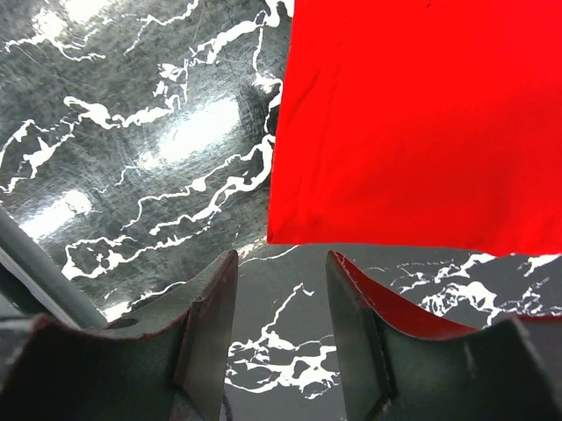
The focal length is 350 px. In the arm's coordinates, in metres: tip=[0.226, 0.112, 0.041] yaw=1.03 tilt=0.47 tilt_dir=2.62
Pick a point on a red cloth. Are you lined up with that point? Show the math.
Red cloth: at (420, 127)
Going straight down, the gripper lands at: (281, 226)
Offset right in the image ~ 0.064 m
Offset up in the image ~ 0.051 m
Image right, in the arm's axes = (cos(yaw), sin(yaw)) = (cos(1.03), sin(1.03)) = (0.515, 0.857)
Image up, in the arm's axes = (-sin(yaw), cos(yaw)) = (-0.857, 0.515)
Move = offset right * image right + offset up * image up = 0.064 * (0.515, 0.857) + 0.051 * (-0.857, 0.515) = (-0.011, 0.081) m
New position = tip + move = (0.226, 0.112) + (-0.011, 0.081) = (0.215, 0.193) m
Distance to move = sqrt((-0.011)**2 + 0.081**2) = 0.082 m
Lined up (within 0.02 m)? 0.082 >= 0.02, so no
